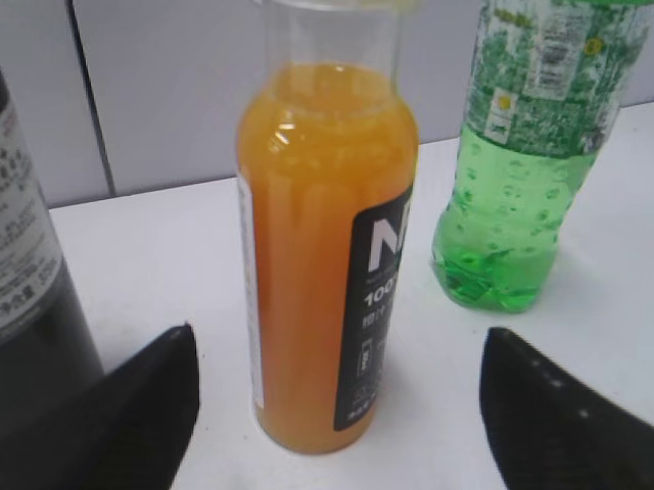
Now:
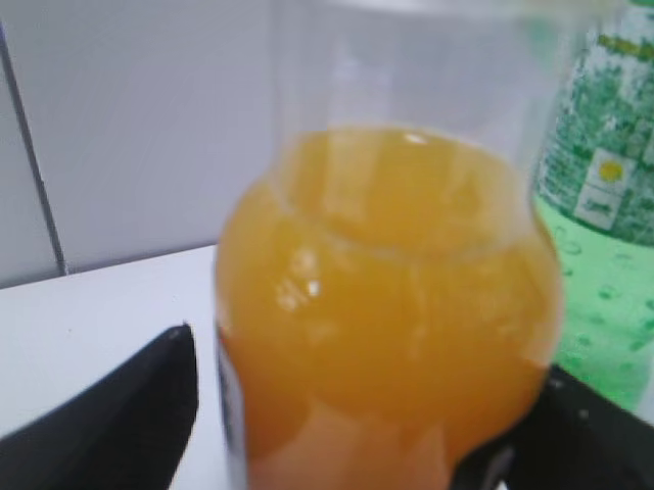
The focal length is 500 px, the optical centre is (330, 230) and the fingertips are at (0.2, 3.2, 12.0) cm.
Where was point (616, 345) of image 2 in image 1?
[521, 232]
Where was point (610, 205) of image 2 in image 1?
[505, 126]
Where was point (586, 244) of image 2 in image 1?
[491, 155]
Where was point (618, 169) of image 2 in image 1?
[508, 101]
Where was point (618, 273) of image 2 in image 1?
[513, 175]
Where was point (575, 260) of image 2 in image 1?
[486, 168]
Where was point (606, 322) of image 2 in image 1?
[511, 214]
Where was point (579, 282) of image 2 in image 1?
[490, 184]
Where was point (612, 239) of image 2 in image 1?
[507, 150]
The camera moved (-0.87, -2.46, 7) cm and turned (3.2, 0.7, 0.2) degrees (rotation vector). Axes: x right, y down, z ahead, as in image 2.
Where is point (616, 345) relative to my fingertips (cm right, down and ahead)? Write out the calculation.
Same point in image 1: (521, 232)
Lens distortion: small
With the camera's turn undone = (521, 232) rotated by (-3.2, -0.7, -0.2) degrees = (514, 259)
Shift in x = 514 - 616 = -102 px
Pixels from centre = 514 - 330 = 184 px
Depth = (focal length × move right - pixels from centre × move ahead) / shift = (500 × (-0.87) - 184 × 7) / (-102) = (-435 - 1288) / (-102) = -1723 / (-102) = 16.9 cm
Right of the camera = (x - centre x) × depth / focal length = (616 - 330) × 16.9 / 500 = 9.7 cm
Down from the camera = (y - centre y) × depth / focal length = (345 - 230) × 16.9 / 500 = 3.9 cm
From the fingertips = (right, down, depth) - fingertips = (9.7, 3.9, 16.9) - (0.2, 3.2, 12.0) = (9.5, 0.7, 4.9) cm
Between the fingers? no
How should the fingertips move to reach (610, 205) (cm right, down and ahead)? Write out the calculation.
Same point in image 1: (505, 126)
Lens distortion: small
With the camera's turn undone = (505, 126) rotated by (-3.2, -0.7, -0.2) degrees = (496, 155)
Shift in x = 496 - 610 = -114 px
Pixels from centre = 496 - 330 = 166 px
Depth = (focal length × move right - pixels from centre × move ahead) / shift = (500 × (-0.87) - 166 × 7) / (-114) = (-435 - 1162) / (-114) = -1597 / (-114) = 14.0 cm
Right of the camera = (x - centre x) × depth / focal length = (610 - 330) × 14.0 / 500 = 7.8 cm
Down from the camera = (y - centre y) × depth / focal length = (205 - 230) × 14.0 / 500 = -0.7 cm
From the fingertips = (right, down, depth) - fingertips = (7.8, -0.7, 14.0) - (0.2, 3.2, 12.0) = (7.6, -3.9, 2.0) cm
Between the fingers? no
